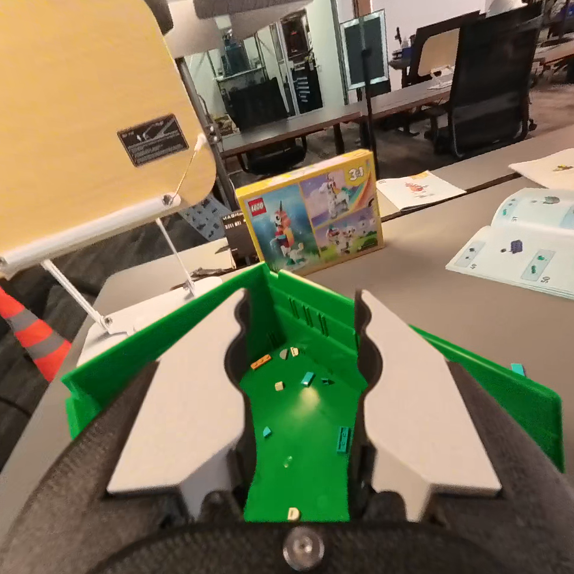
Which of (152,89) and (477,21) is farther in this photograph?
(477,21)

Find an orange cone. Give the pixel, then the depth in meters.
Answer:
[31, 332], 1.257 meters

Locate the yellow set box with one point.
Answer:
(314,209)

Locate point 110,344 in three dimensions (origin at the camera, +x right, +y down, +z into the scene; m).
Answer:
(-0.257, 0.090, 0.492)

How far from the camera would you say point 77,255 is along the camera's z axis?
3.666 m

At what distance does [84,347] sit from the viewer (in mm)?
508

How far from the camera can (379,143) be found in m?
4.378

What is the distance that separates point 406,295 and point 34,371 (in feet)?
7.426

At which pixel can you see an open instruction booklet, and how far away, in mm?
(566,248), 380 mm

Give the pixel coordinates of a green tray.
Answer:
(170, 327)

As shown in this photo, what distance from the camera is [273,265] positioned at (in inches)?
19.54

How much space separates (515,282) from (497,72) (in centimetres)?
215.4

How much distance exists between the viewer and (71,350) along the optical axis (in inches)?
20.13

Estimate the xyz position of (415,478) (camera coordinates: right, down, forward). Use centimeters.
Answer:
(2.5, 3.8, 5.8)

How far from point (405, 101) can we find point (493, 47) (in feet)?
1.827

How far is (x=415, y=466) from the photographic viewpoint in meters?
0.060

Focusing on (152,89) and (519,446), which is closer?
(519,446)

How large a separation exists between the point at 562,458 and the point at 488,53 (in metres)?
2.347

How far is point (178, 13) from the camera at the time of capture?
0.643 m

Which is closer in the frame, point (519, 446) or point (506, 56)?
point (519, 446)

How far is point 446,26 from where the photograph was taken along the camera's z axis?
2.293 m
